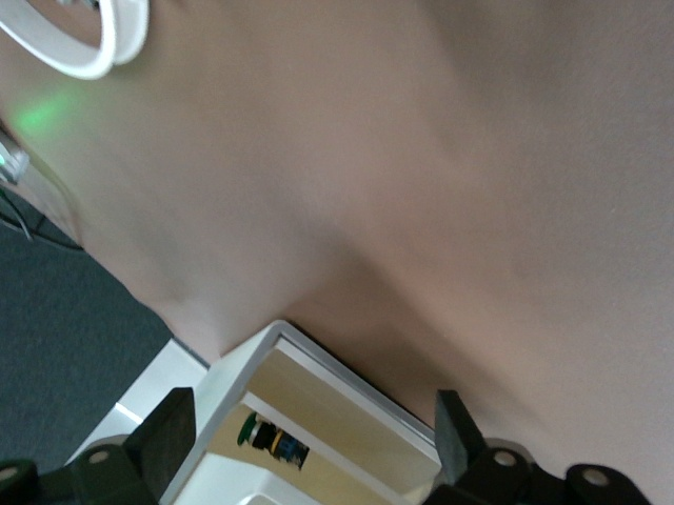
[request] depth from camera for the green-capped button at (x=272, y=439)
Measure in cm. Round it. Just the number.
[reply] 44
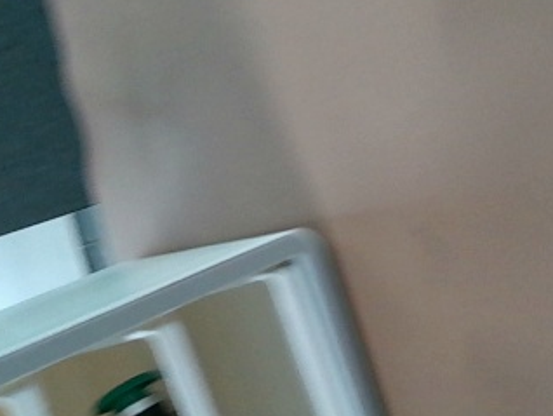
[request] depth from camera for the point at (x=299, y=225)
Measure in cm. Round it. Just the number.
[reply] 36
